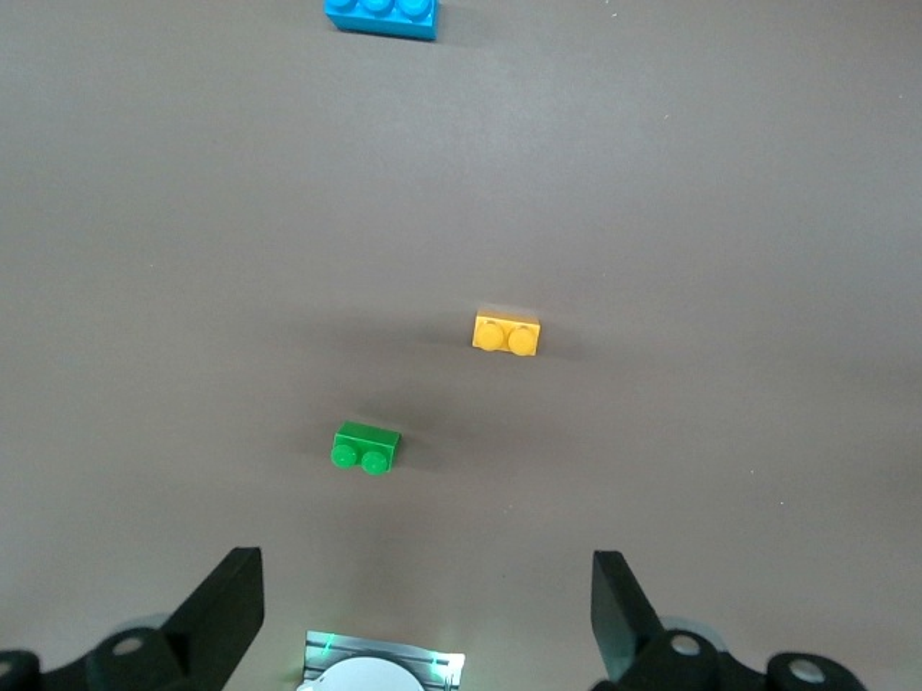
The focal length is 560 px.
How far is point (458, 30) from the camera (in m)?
0.508
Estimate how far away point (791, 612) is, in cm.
66.6
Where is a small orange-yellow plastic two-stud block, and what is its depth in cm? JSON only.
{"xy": [497, 331], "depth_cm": 54.3}
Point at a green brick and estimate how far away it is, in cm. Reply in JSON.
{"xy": [360, 445], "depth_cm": 58.5}
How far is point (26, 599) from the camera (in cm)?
70.5
